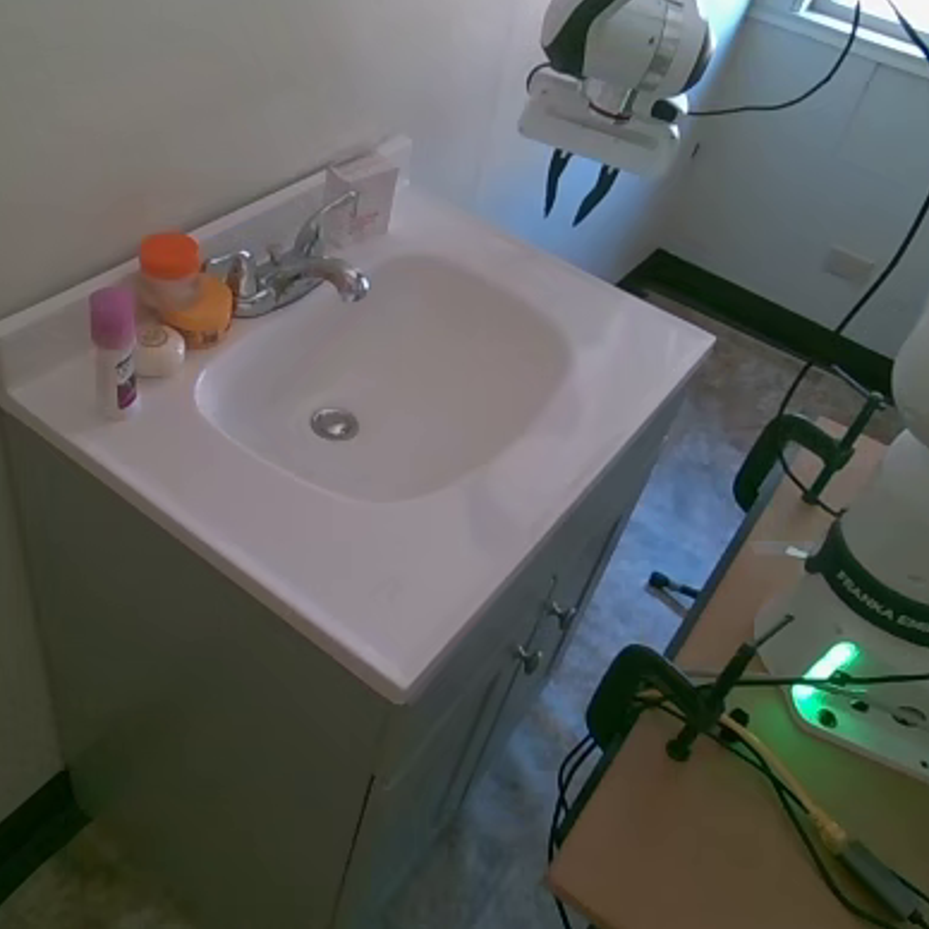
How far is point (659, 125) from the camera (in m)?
1.126
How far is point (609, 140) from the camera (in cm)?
116.1
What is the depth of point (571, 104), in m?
1.144
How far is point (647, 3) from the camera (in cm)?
97.2
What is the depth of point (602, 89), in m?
1.101
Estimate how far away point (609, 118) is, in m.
1.131
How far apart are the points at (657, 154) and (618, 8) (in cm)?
28.7
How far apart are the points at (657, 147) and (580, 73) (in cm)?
20.7
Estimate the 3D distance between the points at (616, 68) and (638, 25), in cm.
4.5
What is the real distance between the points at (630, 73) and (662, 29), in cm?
5.0
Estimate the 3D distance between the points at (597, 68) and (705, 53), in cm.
11.2
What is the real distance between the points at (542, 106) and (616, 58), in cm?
18.5
